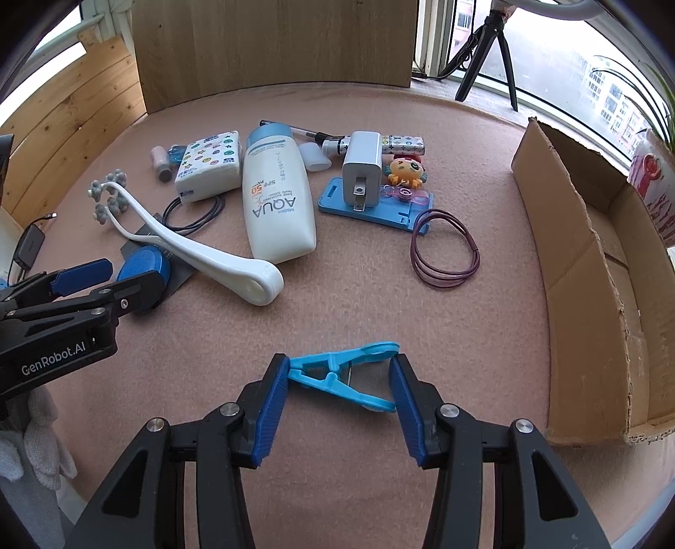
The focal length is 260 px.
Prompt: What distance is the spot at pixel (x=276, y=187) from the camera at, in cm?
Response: Estimated at 15.0 centimeters.

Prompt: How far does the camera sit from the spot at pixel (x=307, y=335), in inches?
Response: Somewhere near 5.3 inches.

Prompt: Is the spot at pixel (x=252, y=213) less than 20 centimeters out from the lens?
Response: yes

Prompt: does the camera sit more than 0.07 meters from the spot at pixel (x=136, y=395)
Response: yes

